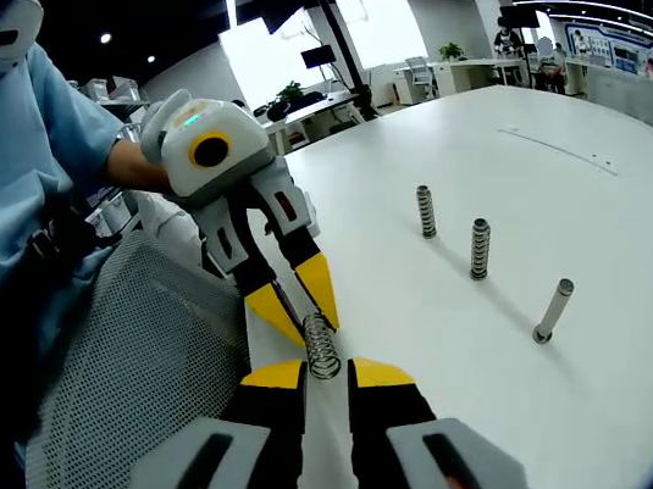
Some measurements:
Report the depth value at the surface at column 158, row 311.
8.7 inches.
Report the depth value at the surface at column 241, row 40.
126.3 inches.
Report the depth value at the surface at column 265, row 292.
6.2 inches.
Report the depth value at the surface at column 209, row 216.
7.0 inches.
Report the depth value at the surface at column 468, row 276.
8.2 inches.
Report the depth value at the surface at column 277, row 38.
130.7 inches.
Give me the depth of the surface at column 299, row 133.
146.3 inches.
